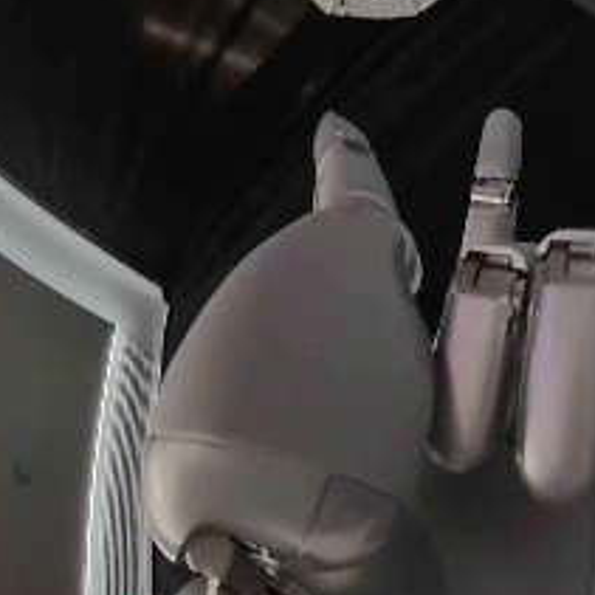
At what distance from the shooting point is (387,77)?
1058 millimetres

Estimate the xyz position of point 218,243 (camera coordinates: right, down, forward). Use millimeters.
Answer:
(-326, -168, 1561)

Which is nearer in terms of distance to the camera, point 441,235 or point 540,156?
point 540,156

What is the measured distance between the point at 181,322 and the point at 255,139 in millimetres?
639

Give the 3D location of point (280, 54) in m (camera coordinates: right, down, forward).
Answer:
(-0.088, -0.700, 1.279)

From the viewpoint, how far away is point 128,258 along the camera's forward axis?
1611 mm

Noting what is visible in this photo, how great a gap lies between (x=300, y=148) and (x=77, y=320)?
3.288 feet

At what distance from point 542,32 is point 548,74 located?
0.12 metres

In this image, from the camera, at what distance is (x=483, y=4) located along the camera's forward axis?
0.81 meters

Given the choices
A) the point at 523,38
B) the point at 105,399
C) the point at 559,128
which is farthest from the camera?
the point at 105,399

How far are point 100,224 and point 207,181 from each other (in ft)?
1.56

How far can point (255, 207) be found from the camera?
1.42 metres

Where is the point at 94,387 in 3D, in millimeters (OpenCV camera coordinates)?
(-733, 276, 1307)

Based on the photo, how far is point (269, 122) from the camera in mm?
1423

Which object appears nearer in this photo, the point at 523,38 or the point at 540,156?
the point at 540,156

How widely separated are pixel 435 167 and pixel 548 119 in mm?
263

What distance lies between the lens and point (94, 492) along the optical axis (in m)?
1.12

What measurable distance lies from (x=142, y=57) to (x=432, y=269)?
92.3cm

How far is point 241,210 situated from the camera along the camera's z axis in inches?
59.86

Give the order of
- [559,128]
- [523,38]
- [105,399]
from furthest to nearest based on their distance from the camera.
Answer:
[105,399]
[523,38]
[559,128]

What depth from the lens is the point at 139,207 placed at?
1503 millimetres

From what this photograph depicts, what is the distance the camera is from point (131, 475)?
3.926 feet
